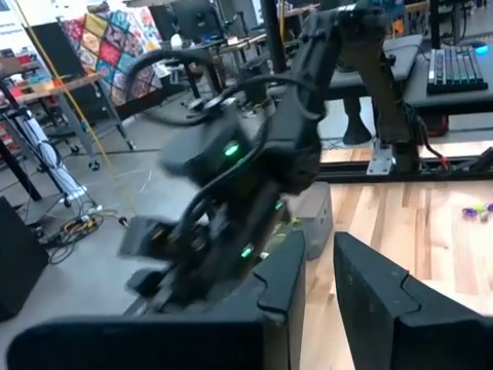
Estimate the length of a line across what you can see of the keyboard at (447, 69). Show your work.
Real span: about 13.9 cm
Edge pixels: (430, 71), (479, 67)
Apparent span = sqrt((479 - 430)^2 + (71 - 67)^2) = 49 px
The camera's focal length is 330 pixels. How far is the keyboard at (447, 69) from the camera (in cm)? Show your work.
Distance = focal length * real span / apparent span = 330 * 13.9 / 49 = 93.6 cm
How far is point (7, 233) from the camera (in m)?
2.17
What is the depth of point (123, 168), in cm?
386.4
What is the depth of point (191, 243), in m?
0.27
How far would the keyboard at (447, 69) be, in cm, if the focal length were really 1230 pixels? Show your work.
Distance = focal length * real span / apparent span = 1230 * 13.9 / 49 = 348.9 cm
